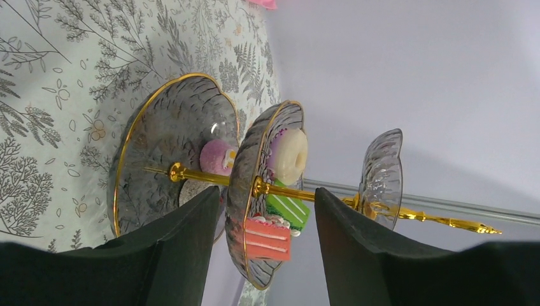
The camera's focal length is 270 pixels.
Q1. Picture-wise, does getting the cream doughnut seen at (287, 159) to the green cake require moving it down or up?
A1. Down

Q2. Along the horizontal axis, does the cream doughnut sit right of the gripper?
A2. Yes

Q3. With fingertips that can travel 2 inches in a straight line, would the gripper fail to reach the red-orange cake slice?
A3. Yes

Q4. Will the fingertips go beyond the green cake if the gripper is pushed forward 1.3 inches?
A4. No

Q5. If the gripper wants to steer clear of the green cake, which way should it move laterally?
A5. Left

